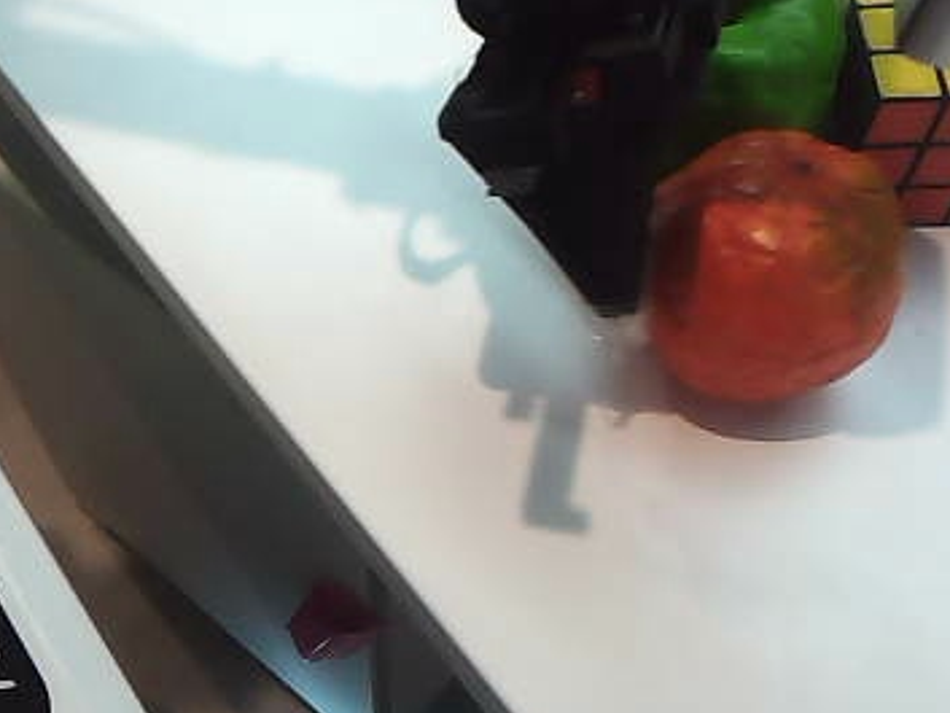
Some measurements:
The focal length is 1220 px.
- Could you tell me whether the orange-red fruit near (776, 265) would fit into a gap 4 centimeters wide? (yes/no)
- no
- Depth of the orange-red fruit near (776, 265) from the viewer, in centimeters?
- 32.0 centimeters
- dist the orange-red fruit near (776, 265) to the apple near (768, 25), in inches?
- 3.2 inches
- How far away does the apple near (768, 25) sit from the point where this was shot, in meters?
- 0.355 meters
